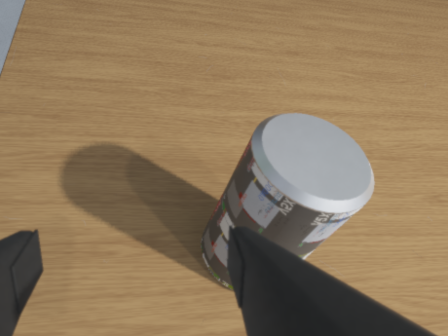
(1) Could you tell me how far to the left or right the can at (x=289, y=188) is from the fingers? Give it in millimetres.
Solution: 69 mm to the right to line up with the can at (x=289, y=188).
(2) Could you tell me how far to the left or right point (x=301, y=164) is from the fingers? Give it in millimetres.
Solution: 78 mm to the right to line up with point (x=301, y=164).
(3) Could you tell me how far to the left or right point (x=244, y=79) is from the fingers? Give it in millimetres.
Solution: 109 mm to the right to line up with point (x=244, y=79).
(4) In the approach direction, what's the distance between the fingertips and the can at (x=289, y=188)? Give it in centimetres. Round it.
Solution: 5 cm along the approach axis.
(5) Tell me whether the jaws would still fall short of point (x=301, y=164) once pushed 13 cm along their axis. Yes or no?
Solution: no
